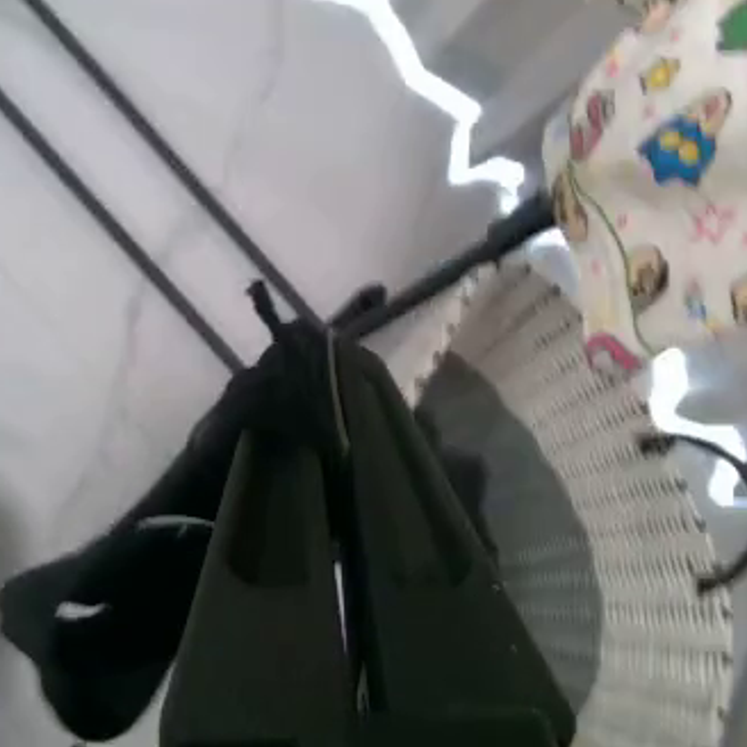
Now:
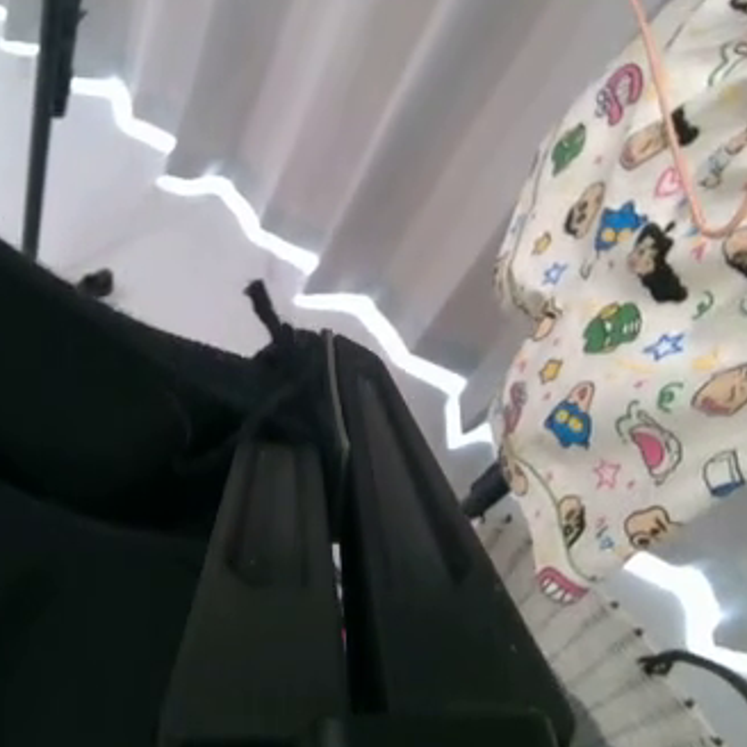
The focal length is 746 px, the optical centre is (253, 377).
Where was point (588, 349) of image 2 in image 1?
[725, 46]
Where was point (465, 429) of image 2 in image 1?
[473, 162]
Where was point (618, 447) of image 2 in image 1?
[745, 187]
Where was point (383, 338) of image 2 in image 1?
[394, 46]
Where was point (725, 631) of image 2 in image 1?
[687, 406]
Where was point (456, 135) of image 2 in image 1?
out of view
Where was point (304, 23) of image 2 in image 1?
out of view
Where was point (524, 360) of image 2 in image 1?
[616, 61]
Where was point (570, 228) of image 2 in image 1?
out of view
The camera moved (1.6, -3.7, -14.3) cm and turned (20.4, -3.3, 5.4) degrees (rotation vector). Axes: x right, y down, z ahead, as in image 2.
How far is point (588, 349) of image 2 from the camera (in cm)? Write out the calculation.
Match in image 1: (725, 46)
Lens distortion: small
Corrected for the turn = (725, 46) rotated by (-20.4, 3.3, -5.4) degrees = (719, 284)
Shift in x = 719 - 588 = 131 px
Pixels from centre = 719 - 253 = 466 px
Depth = (focal length × move right - pixels from centre × move ahead) / shift = (746 × 1.6 - 466 × (-14.3)) / 131 = (1193.6 - (-6663.8)) / 131 = 7857.4 / 131 = 60.0 cm
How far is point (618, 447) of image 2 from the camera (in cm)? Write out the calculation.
Match in image 1: (745, 187)
Lens distortion: small
Corrected for the turn = (745, 187) rotated by (-20.4, 3.3, -5.4) degrees = (781, 407)
Shift in x = 781 - 618 = 163 px
Pixels from centre = 781 - 253 = 528 px
Depth = (focal length × move right - pixels from centre × move ahead) / shift = (746 × 1.6 - 528 × (-14.3)) / 163 = (1193.6 - (-7550.4)) / 163 = 8744 / 163 = 53.6 cm
